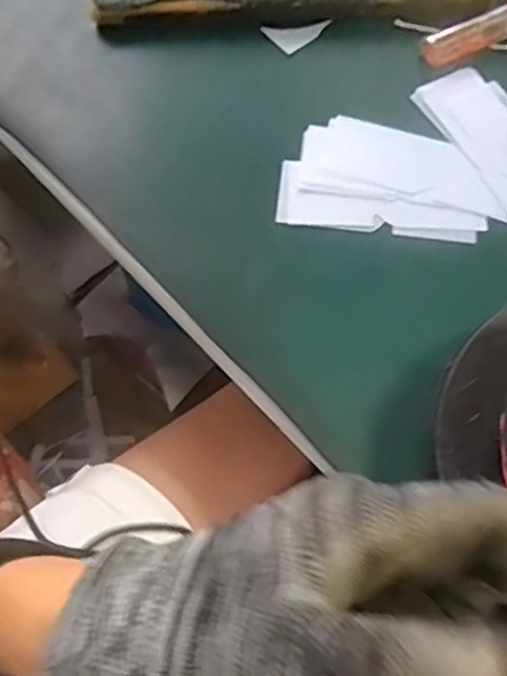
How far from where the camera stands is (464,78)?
0.437 m

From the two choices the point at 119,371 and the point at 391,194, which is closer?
the point at 391,194

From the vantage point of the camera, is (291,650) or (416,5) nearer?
(291,650)

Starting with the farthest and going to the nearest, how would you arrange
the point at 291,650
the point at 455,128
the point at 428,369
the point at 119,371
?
the point at 119,371, the point at 455,128, the point at 428,369, the point at 291,650

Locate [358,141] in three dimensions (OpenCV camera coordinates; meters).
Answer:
(0.066, -0.123, 0.418)

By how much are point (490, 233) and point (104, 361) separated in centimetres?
80.2

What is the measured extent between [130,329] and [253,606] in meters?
0.960

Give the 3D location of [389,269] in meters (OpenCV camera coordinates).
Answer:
(0.081, -0.041, 0.394)

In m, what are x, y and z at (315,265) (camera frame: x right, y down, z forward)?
(0.037, -0.043, 0.396)

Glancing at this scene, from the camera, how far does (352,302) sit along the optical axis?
1.286ft

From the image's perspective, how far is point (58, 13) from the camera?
0.460 m

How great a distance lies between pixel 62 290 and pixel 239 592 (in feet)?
3.301

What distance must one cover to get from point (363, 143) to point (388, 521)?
0.302 metres

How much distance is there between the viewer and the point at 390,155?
1.357 ft

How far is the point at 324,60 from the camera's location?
44.2 cm

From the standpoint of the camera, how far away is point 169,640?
0.550 ft

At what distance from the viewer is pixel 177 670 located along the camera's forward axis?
0.163 meters

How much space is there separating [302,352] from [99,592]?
0.738 feet

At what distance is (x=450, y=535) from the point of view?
0.552ft

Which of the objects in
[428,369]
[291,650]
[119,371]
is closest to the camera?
[291,650]

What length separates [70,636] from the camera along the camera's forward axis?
17.9cm

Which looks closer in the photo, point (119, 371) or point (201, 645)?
point (201, 645)

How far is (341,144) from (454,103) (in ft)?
0.266
